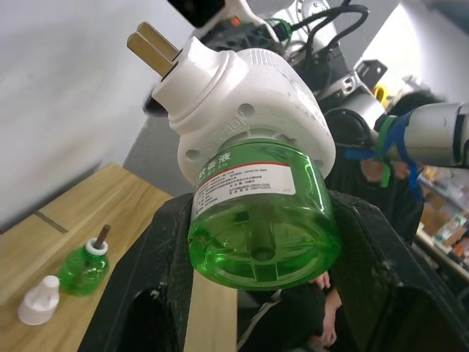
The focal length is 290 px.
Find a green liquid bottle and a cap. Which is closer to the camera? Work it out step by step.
Green liquid bottle: at (262, 231), depth ≈ 7.4 cm
Cap: at (37, 309), depth ≈ 24.2 cm
Depths: 7.4 < 24.2
Answer: green liquid bottle
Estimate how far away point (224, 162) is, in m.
0.083
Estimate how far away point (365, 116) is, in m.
0.313
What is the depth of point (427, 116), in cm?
27.7
